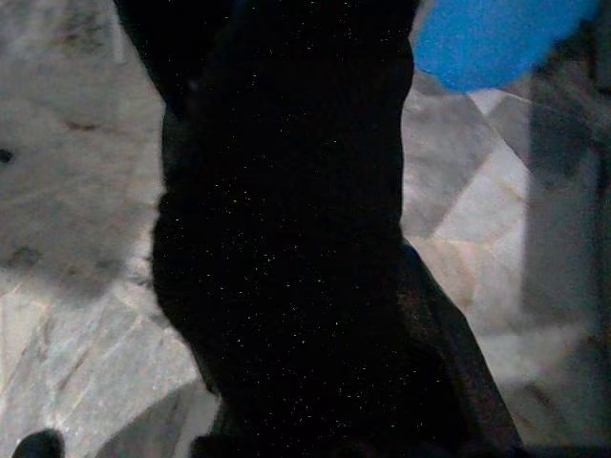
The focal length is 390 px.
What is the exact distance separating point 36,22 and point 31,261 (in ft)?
2.24

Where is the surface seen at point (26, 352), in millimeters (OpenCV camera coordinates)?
(-475, 217, 660)

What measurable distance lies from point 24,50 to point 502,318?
1.26 m

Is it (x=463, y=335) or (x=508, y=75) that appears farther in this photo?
(x=508, y=75)

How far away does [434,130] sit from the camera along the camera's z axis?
0.89 meters

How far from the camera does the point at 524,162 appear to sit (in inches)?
34.15

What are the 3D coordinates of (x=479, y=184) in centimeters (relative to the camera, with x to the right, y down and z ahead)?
(38.1, -8.9, 84.0)

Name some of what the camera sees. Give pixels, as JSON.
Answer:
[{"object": "black garment", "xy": [287, 229]}]

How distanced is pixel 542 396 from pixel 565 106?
0.68 m

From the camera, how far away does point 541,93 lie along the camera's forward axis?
37.40 inches

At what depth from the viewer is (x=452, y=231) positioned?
0.79 m

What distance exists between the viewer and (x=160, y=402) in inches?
25.01

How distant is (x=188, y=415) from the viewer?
24.75 inches

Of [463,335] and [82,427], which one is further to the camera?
[82,427]

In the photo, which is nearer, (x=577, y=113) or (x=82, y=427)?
(x=82, y=427)

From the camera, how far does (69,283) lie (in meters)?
0.71

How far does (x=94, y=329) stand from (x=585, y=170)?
1.06 m

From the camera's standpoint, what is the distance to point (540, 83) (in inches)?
37.94
